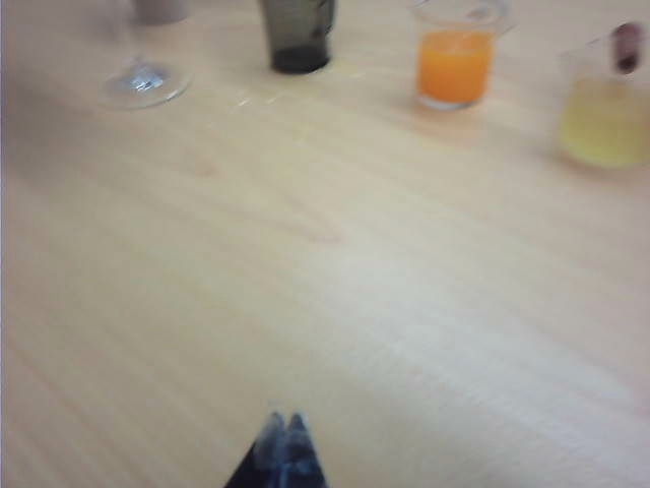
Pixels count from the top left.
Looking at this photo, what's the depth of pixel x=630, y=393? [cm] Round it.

~18 centimetres.

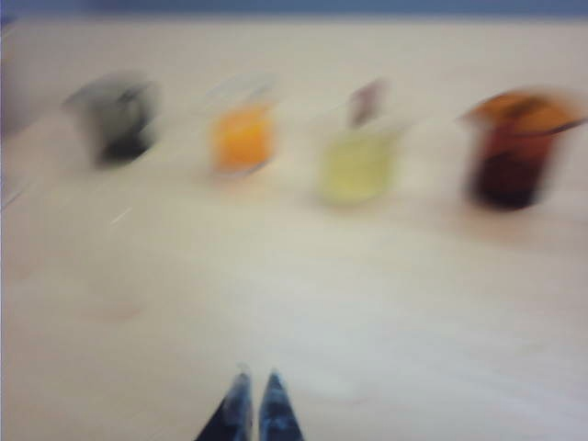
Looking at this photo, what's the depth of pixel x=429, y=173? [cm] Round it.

~34 centimetres.

